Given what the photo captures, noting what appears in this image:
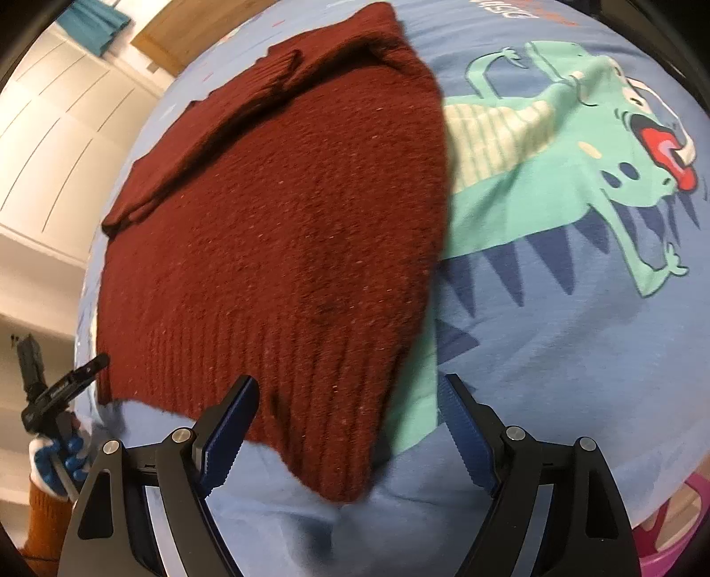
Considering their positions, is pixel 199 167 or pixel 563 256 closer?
pixel 563 256

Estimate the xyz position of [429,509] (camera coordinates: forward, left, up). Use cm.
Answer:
(10.1, -3.9, -10.1)

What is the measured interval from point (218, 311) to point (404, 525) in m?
0.165

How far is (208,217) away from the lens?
0.595 ft

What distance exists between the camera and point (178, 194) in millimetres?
218

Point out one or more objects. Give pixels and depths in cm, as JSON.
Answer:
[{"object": "sweater", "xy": [275, 231], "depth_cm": 14.4}]

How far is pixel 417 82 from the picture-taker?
0.132 meters

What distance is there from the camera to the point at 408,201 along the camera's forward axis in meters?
0.110

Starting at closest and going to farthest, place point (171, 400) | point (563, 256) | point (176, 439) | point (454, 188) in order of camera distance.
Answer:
1. point (176, 439)
2. point (563, 256)
3. point (454, 188)
4. point (171, 400)

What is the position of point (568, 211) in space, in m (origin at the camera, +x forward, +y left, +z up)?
(0.092, -0.104, 0.044)

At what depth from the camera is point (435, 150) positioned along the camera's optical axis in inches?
4.20

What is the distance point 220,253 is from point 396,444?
0.518ft

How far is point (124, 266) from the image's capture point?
26.5 cm

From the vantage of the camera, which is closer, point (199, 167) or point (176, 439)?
point (176, 439)

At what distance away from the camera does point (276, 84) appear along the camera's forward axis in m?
0.159

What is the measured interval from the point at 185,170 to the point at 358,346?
0.775 feet

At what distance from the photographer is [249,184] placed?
167 mm

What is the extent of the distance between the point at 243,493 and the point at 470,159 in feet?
0.829
